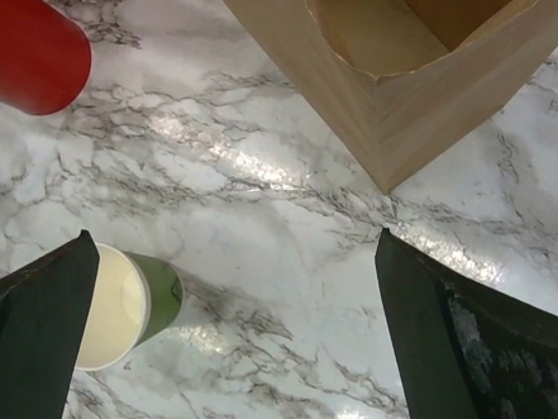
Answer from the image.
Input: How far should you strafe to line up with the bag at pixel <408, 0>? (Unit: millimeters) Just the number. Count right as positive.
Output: 139
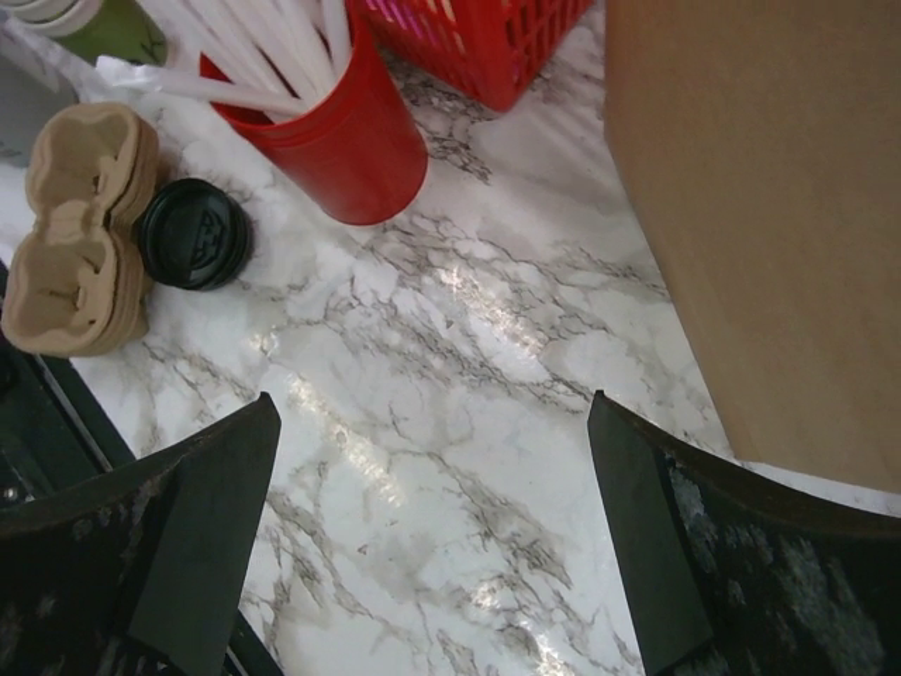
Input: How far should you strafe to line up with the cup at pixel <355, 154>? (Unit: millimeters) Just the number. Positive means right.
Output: -58
